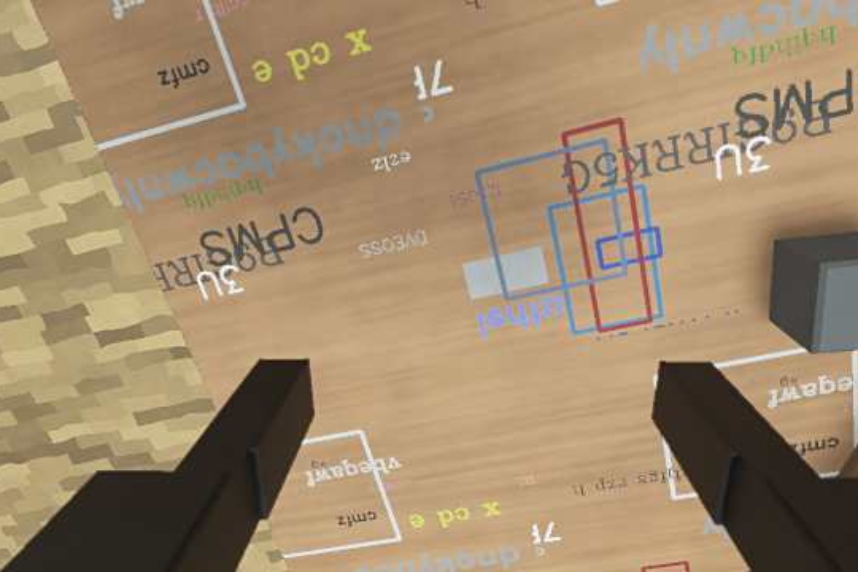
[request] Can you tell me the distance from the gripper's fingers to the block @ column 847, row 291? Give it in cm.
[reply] about 10.8 cm
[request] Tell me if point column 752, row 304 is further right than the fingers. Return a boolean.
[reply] true
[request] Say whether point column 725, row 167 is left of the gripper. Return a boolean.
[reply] false
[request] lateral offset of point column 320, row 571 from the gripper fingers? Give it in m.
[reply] left 0.065 m
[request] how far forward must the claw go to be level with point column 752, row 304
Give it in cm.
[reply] about 6.4 cm
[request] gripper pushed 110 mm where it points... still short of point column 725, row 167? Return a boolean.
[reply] false
